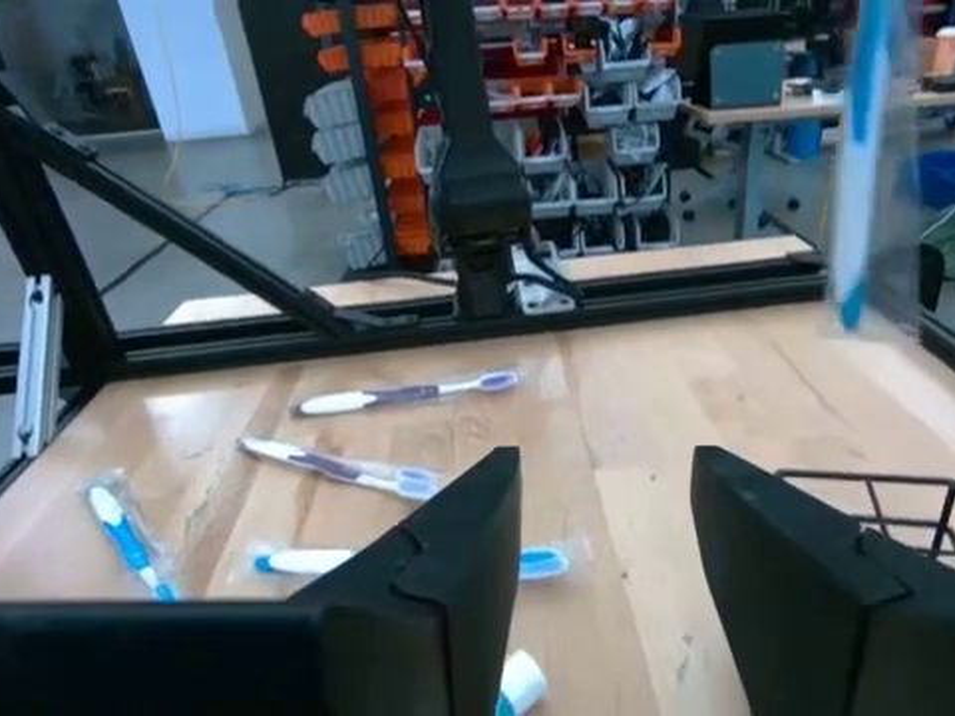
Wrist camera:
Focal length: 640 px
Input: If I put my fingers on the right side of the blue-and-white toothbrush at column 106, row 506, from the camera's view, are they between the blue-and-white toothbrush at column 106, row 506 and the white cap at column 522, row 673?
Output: Yes
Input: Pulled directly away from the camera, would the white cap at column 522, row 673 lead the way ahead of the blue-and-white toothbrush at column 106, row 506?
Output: No
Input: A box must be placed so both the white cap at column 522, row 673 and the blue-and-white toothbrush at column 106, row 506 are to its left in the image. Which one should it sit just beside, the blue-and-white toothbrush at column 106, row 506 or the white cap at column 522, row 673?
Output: The white cap
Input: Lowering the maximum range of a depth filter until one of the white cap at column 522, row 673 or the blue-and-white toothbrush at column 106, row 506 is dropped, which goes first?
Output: The blue-and-white toothbrush
